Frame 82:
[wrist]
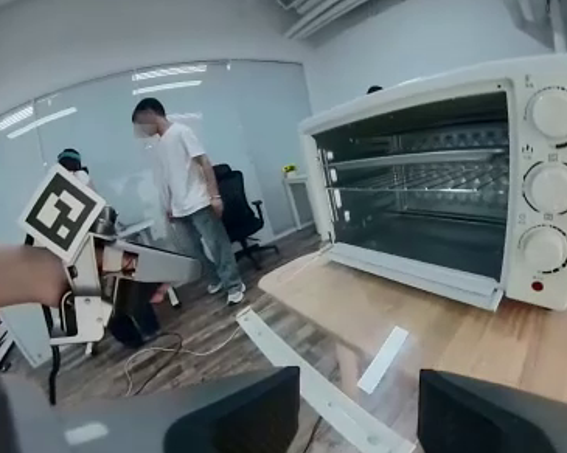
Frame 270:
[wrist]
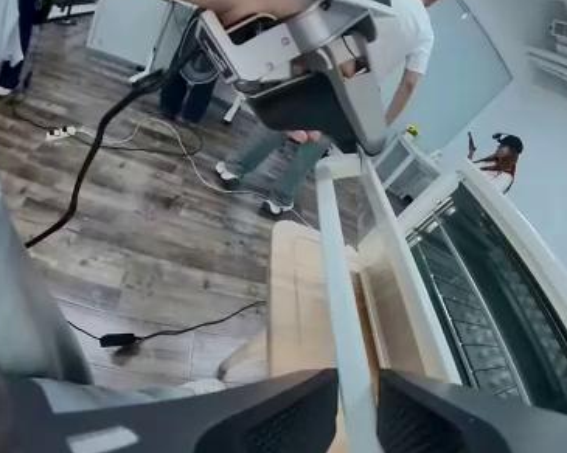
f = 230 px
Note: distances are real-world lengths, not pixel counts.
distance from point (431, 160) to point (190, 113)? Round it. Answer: 97in
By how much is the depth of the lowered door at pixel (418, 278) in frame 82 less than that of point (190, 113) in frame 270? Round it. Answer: 63in
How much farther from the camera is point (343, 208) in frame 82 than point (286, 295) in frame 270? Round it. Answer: 6in
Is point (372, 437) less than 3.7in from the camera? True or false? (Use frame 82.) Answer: False
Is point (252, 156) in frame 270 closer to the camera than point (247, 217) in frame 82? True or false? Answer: True
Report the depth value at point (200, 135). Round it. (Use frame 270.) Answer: 73in
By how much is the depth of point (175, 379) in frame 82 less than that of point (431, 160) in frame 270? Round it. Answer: 42in
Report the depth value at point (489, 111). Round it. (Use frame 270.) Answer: 83in
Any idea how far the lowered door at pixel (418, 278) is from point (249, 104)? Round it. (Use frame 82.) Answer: 121in
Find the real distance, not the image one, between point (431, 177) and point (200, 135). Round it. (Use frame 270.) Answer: 95in
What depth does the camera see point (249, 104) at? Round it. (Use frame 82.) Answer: 112in
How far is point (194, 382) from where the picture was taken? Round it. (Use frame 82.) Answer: 47in
